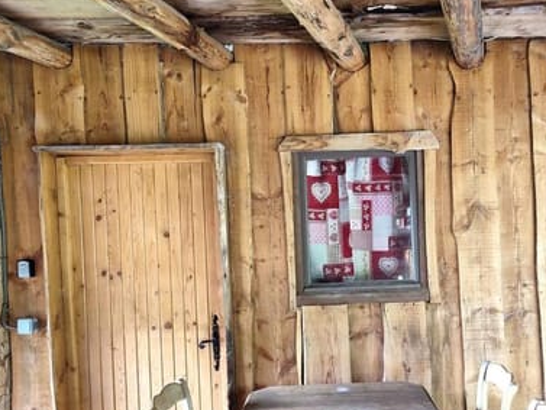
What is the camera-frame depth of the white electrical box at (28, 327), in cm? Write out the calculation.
Opposite edges: (15, 325), (38, 325)
Real size across the view ≈ 11.7 cm
Size in the image = 38 − 15 = 23 px
Focal length ≈ 530 px
Depth = focal length × real size ÷ size in the image = 530 × 11.7 ÷ 23 = 269.6 cm
